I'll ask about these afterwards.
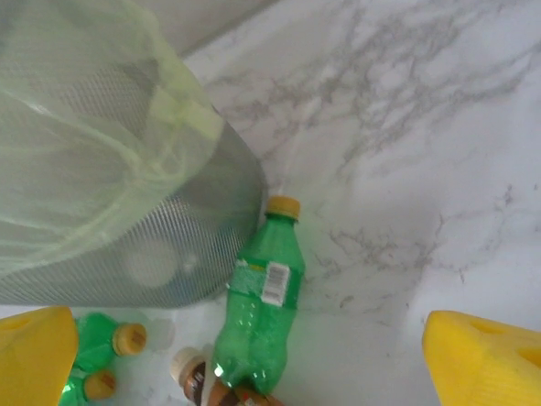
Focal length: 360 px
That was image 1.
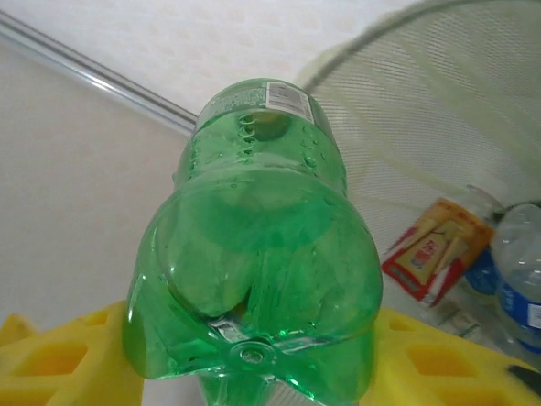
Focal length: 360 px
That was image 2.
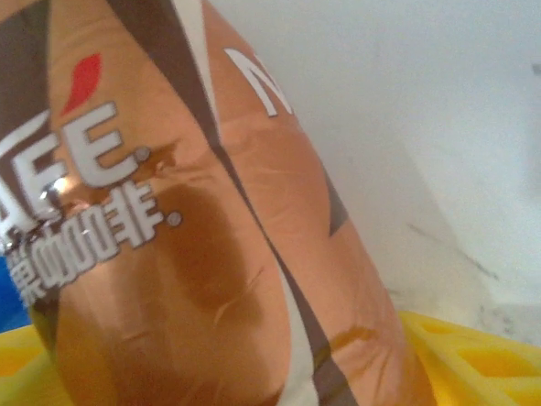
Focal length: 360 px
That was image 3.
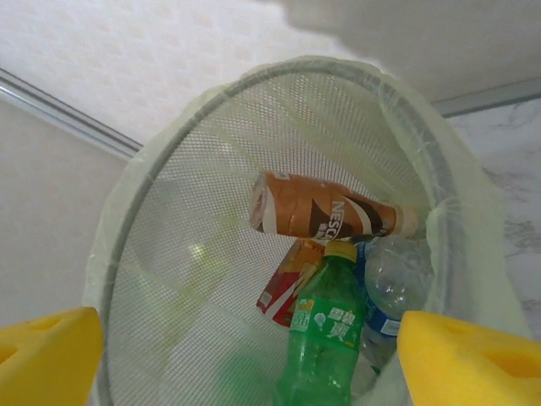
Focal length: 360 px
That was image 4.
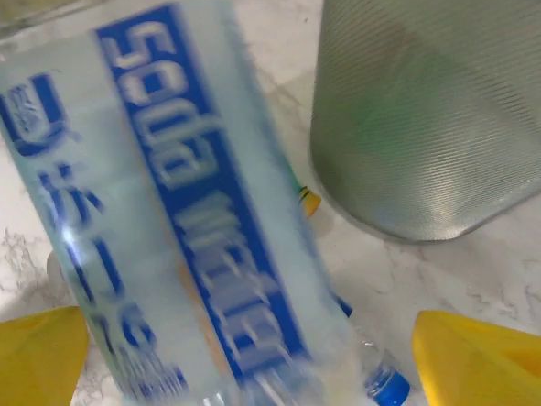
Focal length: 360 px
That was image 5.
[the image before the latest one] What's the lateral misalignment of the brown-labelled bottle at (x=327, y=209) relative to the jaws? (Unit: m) 0.067 metres right
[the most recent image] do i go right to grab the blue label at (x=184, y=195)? No
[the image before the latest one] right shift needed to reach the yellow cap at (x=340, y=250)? Yes
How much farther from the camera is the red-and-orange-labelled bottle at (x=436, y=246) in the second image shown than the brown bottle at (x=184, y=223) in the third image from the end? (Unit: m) 0.265 metres
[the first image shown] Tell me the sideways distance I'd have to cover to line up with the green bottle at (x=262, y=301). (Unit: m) 0.009 metres right
